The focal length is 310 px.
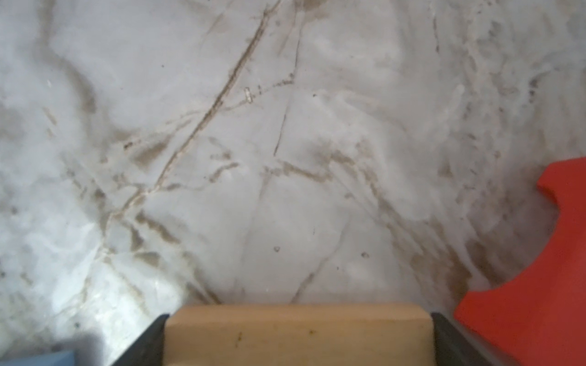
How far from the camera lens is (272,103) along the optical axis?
4.30 inches

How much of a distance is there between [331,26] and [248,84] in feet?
0.12

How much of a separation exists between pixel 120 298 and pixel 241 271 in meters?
0.04

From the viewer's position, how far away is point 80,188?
0.11 metres

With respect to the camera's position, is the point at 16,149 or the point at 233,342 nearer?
the point at 233,342

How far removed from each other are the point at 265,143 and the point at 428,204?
0.195ft

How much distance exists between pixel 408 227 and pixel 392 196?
11mm

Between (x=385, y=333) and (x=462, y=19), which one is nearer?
(x=385, y=333)

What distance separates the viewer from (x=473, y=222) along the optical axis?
0.346 feet

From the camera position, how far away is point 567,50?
0.11 meters

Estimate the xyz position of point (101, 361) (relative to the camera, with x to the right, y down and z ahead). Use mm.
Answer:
(-60, 52, 105)

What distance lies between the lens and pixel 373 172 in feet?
0.35

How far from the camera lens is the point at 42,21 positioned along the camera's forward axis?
113 millimetres

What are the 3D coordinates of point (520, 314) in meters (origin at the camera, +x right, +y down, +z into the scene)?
(0.057, 0.031, 0.079)

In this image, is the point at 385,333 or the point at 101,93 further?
the point at 101,93

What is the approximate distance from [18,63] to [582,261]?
18.4 centimetres

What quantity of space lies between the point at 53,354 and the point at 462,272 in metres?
0.13

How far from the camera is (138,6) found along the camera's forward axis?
0.11 meters

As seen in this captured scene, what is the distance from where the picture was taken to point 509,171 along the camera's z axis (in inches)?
4.19

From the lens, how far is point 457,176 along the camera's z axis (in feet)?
0.35

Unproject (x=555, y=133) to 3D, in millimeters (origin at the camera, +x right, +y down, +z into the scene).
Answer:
(94, -17, 107)
